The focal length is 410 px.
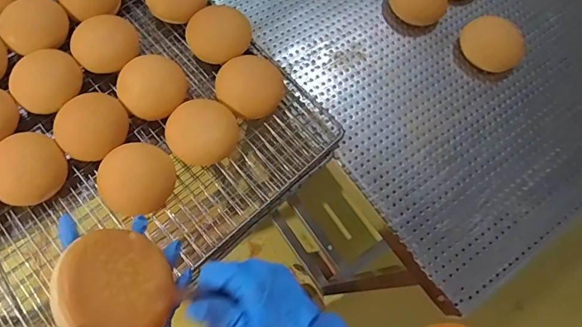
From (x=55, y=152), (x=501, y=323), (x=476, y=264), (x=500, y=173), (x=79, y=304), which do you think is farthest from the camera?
(x=501, y=323)

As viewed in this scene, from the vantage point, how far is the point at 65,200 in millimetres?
515

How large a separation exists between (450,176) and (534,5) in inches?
17.59

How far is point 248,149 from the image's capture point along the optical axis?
597 millimetres

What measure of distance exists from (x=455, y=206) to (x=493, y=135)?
0.479ft

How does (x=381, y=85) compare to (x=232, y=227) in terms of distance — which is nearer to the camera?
(x=232, y=227)

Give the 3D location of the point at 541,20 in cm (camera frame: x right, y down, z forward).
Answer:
(46.3, -27.3, 86.3)

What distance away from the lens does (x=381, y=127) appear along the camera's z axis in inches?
26.64

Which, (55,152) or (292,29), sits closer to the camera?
(55,152)

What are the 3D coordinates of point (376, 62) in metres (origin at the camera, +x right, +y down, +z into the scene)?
(0.139, -0.173, 0.724)

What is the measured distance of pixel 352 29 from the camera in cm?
74.2

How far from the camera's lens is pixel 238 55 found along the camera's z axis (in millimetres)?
615

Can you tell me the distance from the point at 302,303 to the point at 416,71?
508 mm

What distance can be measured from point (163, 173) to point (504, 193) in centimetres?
49.8

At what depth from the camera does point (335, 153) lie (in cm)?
63.8

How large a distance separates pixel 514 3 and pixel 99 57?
0.808 meters

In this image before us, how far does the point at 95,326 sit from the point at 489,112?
0.662 metres

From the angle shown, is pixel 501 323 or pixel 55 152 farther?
pixel 501 323

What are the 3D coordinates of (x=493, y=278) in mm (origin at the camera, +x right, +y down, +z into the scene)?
(260, 151, 612)

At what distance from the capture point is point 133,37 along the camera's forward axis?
23.04 inches

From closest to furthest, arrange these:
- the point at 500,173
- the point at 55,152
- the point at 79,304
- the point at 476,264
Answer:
the point at 79,304 → the point at 55,152 → the point at 476,264 → the point at 500,173

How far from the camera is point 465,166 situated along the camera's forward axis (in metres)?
0.679

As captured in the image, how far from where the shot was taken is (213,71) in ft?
2.036
